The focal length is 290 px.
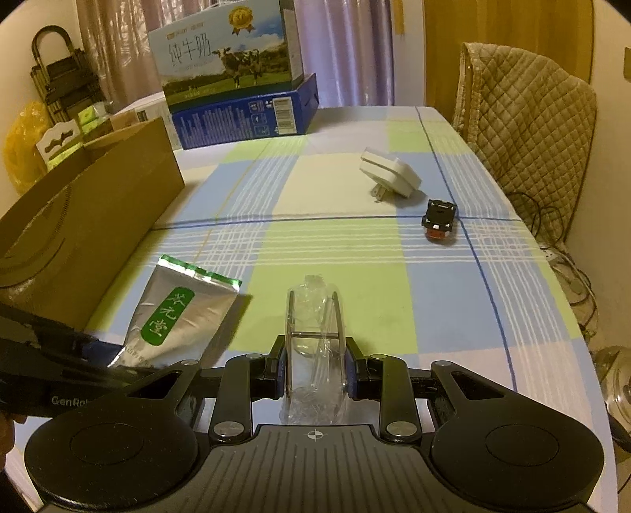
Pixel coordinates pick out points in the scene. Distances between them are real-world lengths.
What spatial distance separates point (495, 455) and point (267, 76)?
1.884ft

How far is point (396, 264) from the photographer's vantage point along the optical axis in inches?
10.64

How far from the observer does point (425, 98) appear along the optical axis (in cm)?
59.4

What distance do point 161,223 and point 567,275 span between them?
93.5 centimetres

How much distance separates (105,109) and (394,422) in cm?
176.7

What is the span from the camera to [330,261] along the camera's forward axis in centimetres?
28.3

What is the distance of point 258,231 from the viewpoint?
33.1 centimetres

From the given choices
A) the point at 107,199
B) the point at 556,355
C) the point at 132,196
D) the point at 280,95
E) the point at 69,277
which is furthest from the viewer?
the point at 280,95

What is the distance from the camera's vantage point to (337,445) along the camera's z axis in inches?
2.09

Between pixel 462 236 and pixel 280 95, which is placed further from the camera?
pixel 280 95

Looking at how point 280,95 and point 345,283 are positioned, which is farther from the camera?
point 280,95

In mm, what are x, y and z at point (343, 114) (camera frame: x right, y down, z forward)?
(64, -358, 596)

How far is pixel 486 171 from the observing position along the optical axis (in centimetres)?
37.4

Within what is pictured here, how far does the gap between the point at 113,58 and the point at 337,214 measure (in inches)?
80.12

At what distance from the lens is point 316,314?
143 millimetres

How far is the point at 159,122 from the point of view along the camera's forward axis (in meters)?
0.347

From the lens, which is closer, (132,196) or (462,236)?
(462,236)

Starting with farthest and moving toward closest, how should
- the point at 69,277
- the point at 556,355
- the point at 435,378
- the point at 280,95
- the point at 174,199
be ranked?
1. the point at 280,95
2. the point at 174,199
3. the point at 69,277
4. the point at 556,355
5. the point at 435,378

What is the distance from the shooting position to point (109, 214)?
11.22 inches

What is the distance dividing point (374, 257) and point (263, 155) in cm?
31.0

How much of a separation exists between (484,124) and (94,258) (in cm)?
77.0

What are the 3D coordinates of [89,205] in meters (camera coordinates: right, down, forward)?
(-0.250, -0.075, 0.251)

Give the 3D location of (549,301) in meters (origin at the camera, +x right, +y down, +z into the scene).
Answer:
(0.219, 0.026, 0.211)
